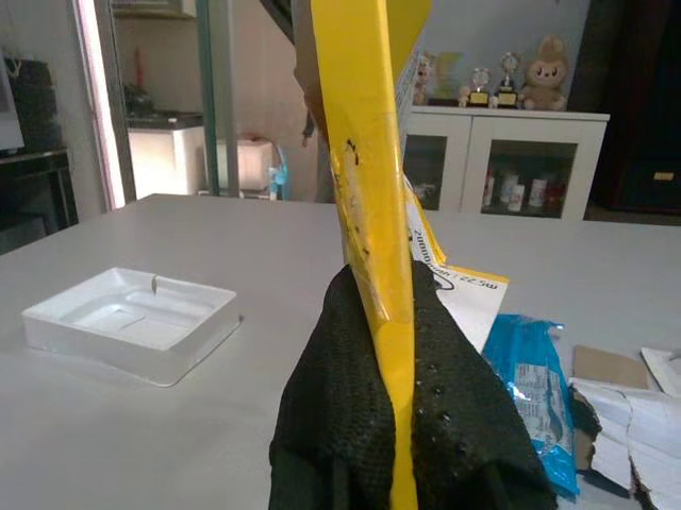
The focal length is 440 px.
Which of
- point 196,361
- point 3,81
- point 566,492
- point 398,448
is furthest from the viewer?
point 3,81

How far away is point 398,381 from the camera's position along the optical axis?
60mm

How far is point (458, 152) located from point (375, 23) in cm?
116.1

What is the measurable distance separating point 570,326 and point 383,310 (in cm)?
42.4

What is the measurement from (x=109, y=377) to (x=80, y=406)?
30 mm

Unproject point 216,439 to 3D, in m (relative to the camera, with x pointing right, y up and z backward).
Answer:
(-0.082, -0.120, -0.278)

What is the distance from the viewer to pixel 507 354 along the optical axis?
1.112ft

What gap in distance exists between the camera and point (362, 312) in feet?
0.23

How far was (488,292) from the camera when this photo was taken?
0.536 feet

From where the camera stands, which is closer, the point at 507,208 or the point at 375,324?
the point at 375,324

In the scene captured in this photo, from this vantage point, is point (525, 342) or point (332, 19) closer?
point (332, 19)

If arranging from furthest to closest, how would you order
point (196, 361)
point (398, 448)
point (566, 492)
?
1. point (196, 361)
2. point (566, 492)
3. point (398, 448)

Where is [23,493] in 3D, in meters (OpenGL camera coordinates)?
(-0.177, -0.132, -0.237)

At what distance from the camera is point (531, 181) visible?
1171mm

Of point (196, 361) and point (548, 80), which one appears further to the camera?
point (548, 80)

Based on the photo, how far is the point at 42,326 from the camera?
35.0 cm

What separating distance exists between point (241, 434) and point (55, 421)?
12.6cm

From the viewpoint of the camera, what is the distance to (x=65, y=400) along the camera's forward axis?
305mm

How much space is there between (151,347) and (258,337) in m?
0.10

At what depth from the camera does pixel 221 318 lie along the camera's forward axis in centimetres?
37.7

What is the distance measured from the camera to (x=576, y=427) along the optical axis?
276mm

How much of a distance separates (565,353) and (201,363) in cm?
31.5

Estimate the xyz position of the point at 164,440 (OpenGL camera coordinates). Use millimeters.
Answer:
(-115, -120, -275)
